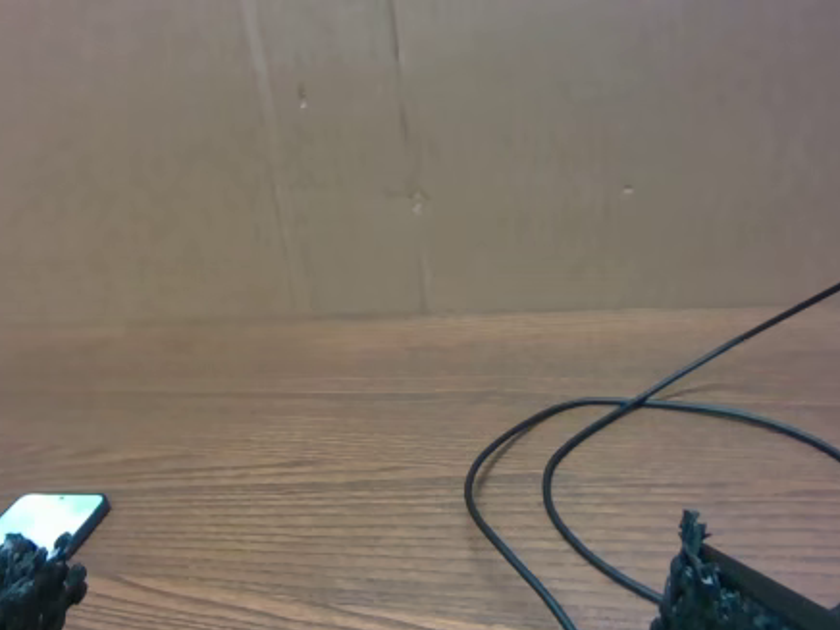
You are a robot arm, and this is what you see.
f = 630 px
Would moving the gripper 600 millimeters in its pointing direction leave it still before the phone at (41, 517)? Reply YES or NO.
NO
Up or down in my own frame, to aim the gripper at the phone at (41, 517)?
down
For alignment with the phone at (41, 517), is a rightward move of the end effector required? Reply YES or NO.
NO
